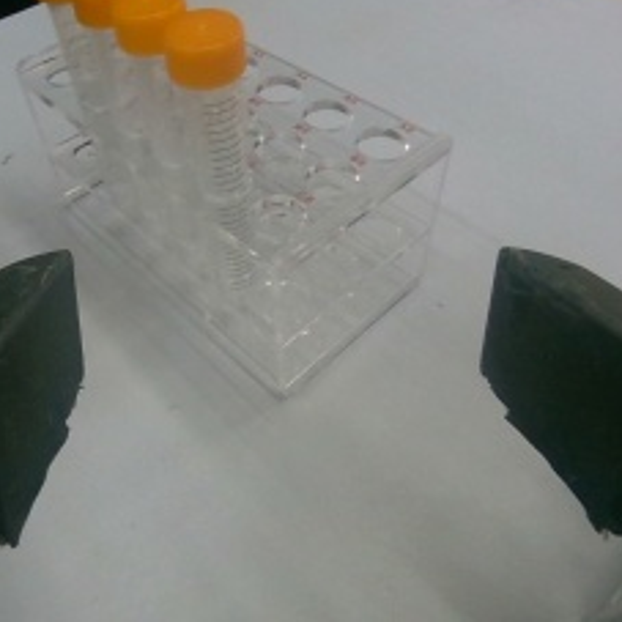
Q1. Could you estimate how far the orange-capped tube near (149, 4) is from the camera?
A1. 15.9 centimeters

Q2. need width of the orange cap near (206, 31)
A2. 2.0 centimeters

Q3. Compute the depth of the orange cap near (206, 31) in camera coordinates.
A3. 14.7 centimeters

